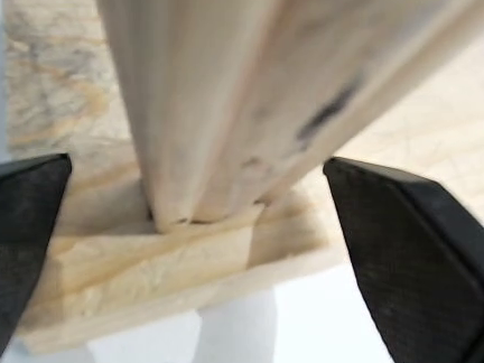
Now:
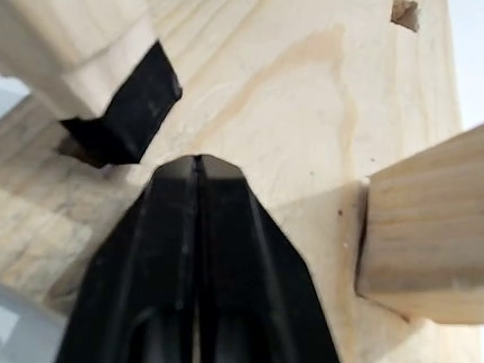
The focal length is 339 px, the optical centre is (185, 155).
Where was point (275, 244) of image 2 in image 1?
on the gripper
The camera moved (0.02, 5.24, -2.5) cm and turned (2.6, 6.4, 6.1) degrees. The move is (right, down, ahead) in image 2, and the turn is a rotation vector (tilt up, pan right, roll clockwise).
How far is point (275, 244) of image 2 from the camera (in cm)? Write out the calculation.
Same point in image 1: it moves with the camera, so can't triangulate
Depth ≈ 6.6 cm
